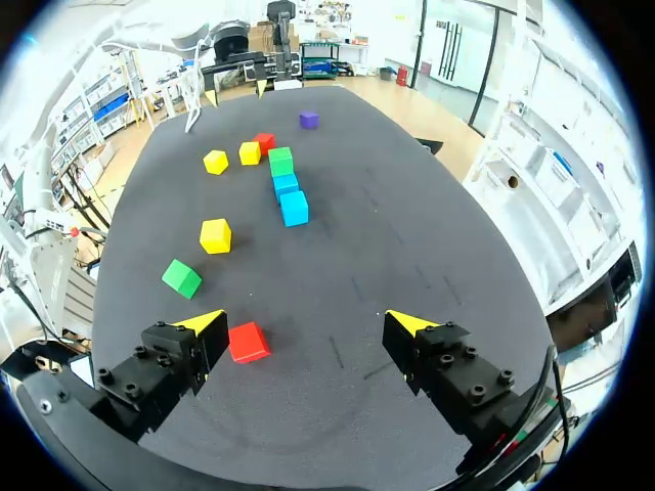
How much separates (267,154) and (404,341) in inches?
14.63

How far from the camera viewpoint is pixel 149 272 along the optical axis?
9.07 inches

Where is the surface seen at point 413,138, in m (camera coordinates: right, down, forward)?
(0.236, -0.234, 0.432)

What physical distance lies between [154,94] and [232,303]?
4290 millimetres

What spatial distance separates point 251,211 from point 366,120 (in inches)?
15.07

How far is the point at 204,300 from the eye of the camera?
0.708ft

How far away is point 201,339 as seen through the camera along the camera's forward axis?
0.239 feet

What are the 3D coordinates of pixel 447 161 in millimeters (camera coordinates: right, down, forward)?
(1366, -784, 1798)

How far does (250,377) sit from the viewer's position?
6.72 inches

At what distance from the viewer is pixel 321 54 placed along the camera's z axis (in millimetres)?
3091

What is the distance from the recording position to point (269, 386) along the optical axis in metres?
0.167

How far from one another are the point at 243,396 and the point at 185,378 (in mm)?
149

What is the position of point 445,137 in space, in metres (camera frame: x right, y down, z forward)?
(1.641, -1.249, 2.112)

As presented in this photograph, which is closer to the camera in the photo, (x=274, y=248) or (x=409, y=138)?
(x=274, y=248)

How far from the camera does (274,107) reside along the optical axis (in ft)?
1.681

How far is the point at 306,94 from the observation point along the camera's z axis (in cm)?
57.9

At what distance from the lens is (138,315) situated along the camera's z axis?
19.4 centimetres

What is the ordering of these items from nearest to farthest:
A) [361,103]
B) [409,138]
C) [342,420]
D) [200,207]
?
[342,420]
[200,207]
[409,138]
[361,103]

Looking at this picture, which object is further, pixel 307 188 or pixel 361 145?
pixel 361 145

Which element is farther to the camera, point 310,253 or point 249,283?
point 310,253

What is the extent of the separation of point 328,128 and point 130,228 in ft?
1.455

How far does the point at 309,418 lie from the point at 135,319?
235mm

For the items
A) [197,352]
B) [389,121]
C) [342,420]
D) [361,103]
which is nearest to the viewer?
[197,352]
